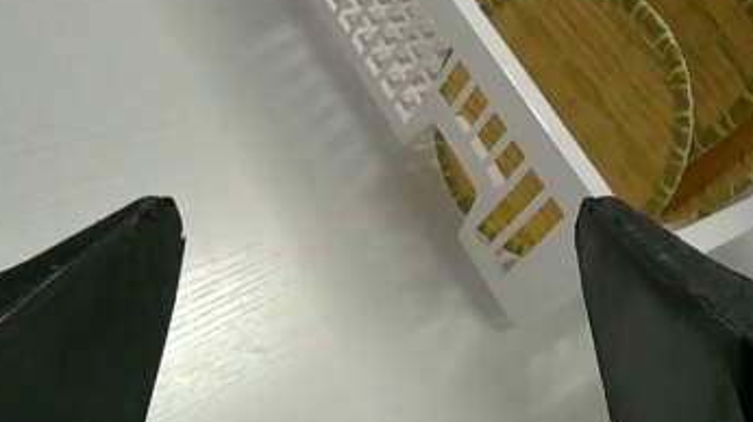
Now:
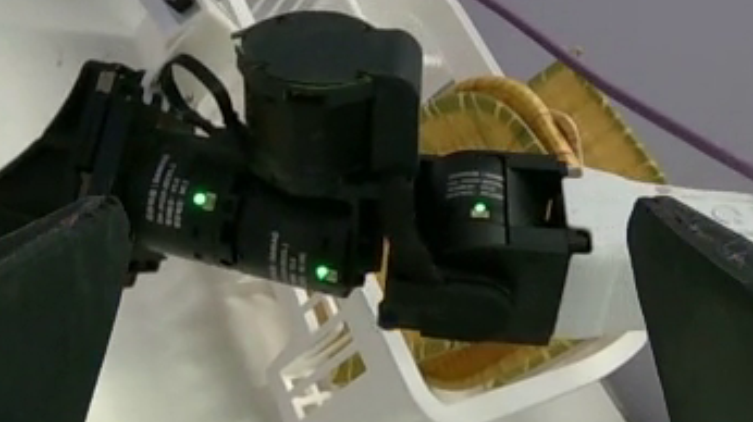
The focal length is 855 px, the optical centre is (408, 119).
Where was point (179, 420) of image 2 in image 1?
[379, 294]
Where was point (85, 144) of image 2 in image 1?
moved
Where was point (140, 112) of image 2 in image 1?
moved
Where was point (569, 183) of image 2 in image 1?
moved
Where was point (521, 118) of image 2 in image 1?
out of view
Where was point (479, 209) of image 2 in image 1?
moved
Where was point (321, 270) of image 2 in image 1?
moved
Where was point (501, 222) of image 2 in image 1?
moved
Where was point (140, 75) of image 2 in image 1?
moved
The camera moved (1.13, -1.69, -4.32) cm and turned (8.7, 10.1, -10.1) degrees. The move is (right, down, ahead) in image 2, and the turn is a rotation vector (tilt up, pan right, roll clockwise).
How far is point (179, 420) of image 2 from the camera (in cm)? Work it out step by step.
Match in image 1: (379, 294)
Lens distortion: small
Without the rotation = (379, 294) rotated by (-8.7, -10.1, 10.1) degrees = (177, 418)
Shift in x = 177 - 179 = -2 px, too small to triangulate
Depth ~ 51.1 cm
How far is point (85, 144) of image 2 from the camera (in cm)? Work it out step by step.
Match in image 1: it moved, so can't triangulate
Depth ~ 37.2 cm
